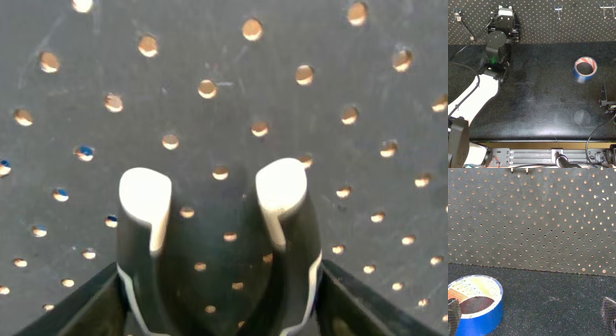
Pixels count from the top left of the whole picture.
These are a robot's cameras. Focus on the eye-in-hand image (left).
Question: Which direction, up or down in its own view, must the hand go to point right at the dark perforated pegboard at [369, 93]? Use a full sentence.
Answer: In the wrist camera frame, the gripper points at the dark perforated pegboard at [369, 93] by going up.

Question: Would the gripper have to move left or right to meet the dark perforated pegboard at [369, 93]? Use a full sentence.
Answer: To center on the dark perforated pegboard at [369, 93], the arm must translate right.

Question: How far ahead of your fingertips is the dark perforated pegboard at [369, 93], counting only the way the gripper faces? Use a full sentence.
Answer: The approach-axis offset between the TCP and the dark perforated pegboard at [369, 93] is 0.6 inches.

